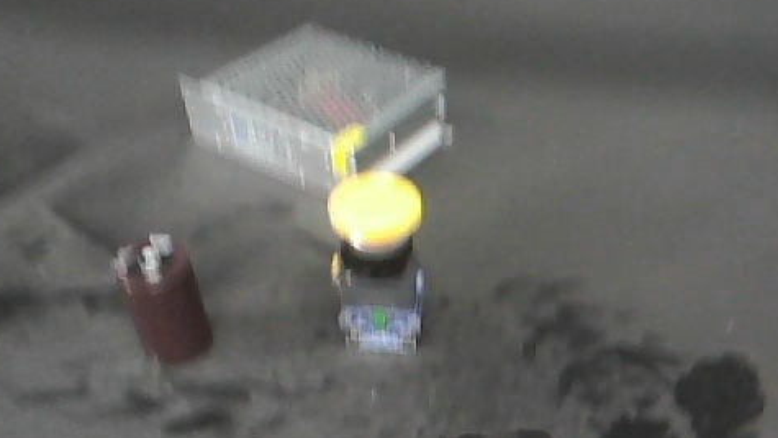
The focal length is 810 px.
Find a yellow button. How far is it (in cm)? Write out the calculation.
Position in the image: (375, 205)
Endpoints: (328, 211), (421, 211)
Apparent size = 421 − 328 = 93 px
Real size ≈ 3.8 cm
Depth = focal length × real size ÷ apparent size = 810 × 3.8 ÷ 93 = 33.1 cm
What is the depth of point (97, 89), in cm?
54.0
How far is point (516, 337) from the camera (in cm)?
39.0
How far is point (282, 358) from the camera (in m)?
0.373
